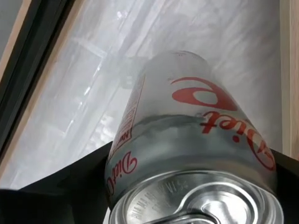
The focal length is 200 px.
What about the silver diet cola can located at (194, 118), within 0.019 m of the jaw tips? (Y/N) N
